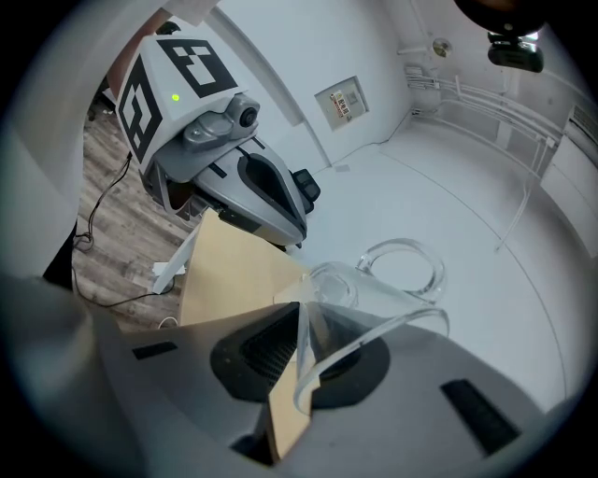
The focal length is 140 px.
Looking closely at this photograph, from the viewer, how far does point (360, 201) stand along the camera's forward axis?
134.0 cm

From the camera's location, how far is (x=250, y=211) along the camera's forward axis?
0.354 ft

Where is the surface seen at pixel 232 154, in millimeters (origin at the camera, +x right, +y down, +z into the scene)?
(-60, -73, 107)

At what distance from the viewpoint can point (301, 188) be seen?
4.461 ft

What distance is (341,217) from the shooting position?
1366mm

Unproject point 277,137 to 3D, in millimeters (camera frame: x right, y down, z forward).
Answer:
(-250, -1101, 1370)

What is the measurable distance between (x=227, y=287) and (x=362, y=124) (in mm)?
2079

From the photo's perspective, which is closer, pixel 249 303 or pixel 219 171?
pixel 219 171

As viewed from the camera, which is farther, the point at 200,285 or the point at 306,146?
the point at 306,146

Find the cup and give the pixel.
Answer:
(378,284)

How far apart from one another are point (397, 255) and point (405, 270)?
0.133m

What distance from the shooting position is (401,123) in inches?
55.76

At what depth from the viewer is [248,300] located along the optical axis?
0.381m

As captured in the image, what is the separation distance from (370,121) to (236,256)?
2083mm

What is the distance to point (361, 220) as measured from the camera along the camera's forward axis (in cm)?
124.6

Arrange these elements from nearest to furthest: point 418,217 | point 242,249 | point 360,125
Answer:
point 242,249, point 418,217, point 360,125

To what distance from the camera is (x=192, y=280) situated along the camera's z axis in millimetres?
264

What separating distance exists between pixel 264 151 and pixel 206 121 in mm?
65
